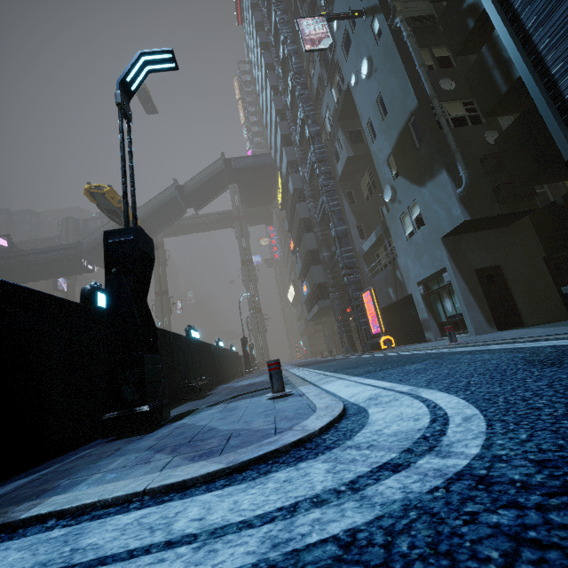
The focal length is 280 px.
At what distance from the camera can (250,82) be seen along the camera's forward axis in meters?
65.0

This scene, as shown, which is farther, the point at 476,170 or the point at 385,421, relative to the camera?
the point at 476,170

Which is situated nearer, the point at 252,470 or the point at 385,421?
the point at 252,470

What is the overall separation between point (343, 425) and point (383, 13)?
1736 centimetres

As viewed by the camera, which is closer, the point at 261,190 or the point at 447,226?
the point at 447,226

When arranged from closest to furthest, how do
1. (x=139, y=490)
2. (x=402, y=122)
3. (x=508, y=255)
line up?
(x=139, y=490), (x=508, y=255), (x=402, y=122)

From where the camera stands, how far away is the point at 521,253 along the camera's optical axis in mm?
11539

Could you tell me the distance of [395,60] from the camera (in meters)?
12.5

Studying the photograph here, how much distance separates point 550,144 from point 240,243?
46.9 m

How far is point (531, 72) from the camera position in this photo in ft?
18.4

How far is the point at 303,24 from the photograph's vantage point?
74.9 feet

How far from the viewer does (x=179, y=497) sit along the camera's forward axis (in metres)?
1.54

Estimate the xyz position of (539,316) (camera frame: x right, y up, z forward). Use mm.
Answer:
(9756, -1239, 10859)

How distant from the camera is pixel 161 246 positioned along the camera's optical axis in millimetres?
51500

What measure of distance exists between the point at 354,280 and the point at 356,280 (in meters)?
0.13

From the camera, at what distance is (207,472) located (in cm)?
169

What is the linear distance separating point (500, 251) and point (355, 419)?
41.0 ft

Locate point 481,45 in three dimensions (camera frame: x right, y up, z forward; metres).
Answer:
(7.58, 9.14, 10.90)

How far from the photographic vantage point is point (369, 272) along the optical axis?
784 inches

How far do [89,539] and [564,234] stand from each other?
11859 millimetres

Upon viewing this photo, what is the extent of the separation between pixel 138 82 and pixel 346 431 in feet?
23.6

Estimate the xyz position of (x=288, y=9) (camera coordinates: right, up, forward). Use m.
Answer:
(0.48, 26.81, 27.72)

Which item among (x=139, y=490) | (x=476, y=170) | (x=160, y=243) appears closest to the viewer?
(x=139, y=490)
